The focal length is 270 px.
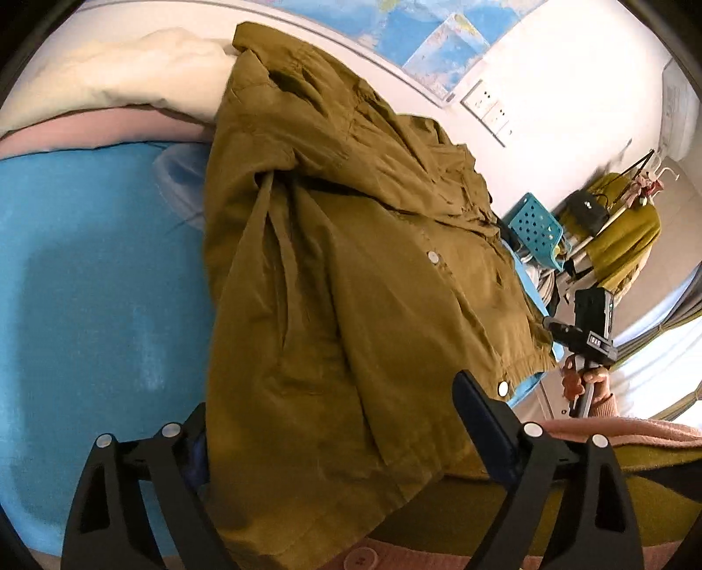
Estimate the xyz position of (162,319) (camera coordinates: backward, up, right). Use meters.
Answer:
(-0.108, -0.010, -0.093)

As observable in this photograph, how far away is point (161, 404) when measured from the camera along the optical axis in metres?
0.09

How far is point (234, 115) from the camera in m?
0.14

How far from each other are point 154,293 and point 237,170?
0.08 m

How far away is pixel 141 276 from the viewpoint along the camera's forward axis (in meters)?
0.11

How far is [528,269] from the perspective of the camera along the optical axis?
0.92m

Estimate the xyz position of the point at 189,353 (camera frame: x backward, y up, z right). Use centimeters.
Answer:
(-10.9, -2.5, -7.7)

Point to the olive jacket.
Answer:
[342, 316]

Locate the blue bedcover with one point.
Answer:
(88, 285)

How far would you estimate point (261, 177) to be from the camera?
143 millimetres

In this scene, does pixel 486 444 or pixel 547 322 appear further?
pixel 547 322

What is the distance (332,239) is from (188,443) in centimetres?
12.1

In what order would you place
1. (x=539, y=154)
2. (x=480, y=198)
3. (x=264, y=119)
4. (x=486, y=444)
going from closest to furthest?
(x=486, y=444)
(x=264, y=119)
(x=480, y=198)
(x=539, y=154)

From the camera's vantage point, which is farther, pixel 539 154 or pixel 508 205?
pixel 508 205

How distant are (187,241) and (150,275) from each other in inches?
1.31

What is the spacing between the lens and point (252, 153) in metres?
0.14

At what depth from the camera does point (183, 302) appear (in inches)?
4.68

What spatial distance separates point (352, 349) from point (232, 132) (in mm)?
161

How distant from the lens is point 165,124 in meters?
0.14
